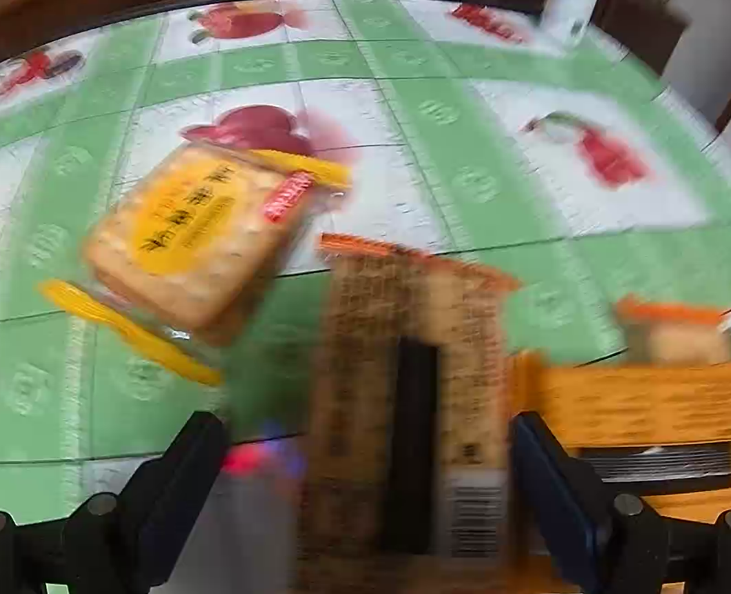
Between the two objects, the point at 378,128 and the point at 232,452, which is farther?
the point at 378,128

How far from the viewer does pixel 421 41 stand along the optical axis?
273 mm

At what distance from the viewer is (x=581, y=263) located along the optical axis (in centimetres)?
17.1

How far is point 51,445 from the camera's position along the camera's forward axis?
0.350 ft

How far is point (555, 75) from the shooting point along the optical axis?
0.276 metres

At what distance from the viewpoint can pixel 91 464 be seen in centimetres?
10.6

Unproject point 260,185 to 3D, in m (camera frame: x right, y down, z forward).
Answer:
(-0.038, -0.040, 0.147)

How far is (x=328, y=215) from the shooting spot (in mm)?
169

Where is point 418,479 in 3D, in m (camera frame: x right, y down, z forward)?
(0.013, 0.045, 0.098)

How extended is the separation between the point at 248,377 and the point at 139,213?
0.238ft

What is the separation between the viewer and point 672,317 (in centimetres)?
13.8

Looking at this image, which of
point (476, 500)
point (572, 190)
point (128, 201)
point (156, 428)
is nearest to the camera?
point (476, 500)

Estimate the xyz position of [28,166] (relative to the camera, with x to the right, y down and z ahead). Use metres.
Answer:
(-0.190, -0.074, 0.175)

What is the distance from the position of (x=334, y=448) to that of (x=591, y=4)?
41.9 cm

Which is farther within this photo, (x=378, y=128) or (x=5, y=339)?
(x=378, y=128)

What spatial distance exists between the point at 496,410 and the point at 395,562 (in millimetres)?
50

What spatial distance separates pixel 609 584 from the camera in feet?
0.157

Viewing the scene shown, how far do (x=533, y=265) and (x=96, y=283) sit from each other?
176mm

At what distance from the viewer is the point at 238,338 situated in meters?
0.136

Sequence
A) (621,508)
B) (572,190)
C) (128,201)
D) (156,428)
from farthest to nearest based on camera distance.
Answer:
1. (572,190)
2. (128,201)
3. (156,428)
4. (621,508)

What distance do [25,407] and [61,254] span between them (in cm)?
6.7

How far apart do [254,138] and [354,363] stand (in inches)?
5.24

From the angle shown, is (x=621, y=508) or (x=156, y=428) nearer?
(x=621, y=508)
